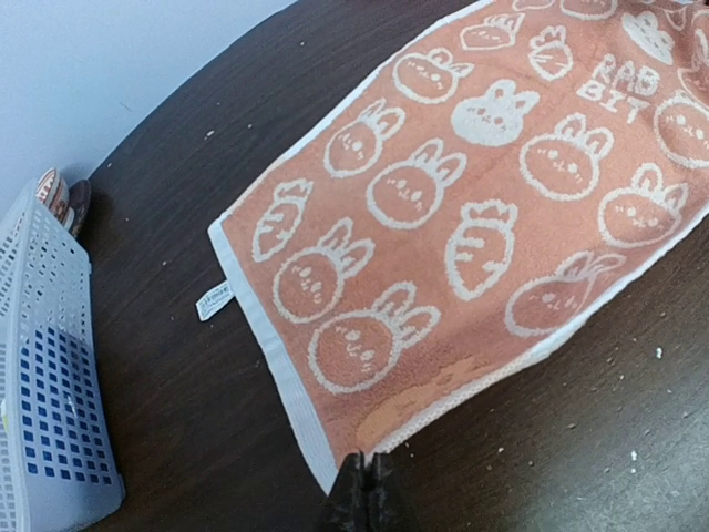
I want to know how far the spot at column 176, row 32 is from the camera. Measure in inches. 14.5 inches
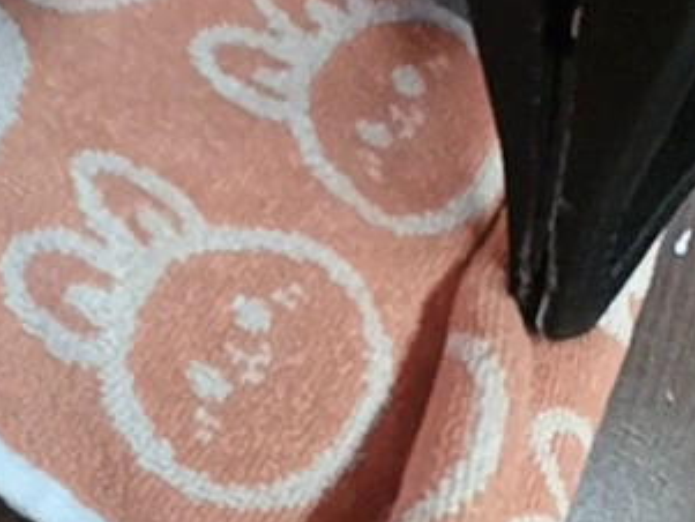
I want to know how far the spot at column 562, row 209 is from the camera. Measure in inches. 4.8 inches
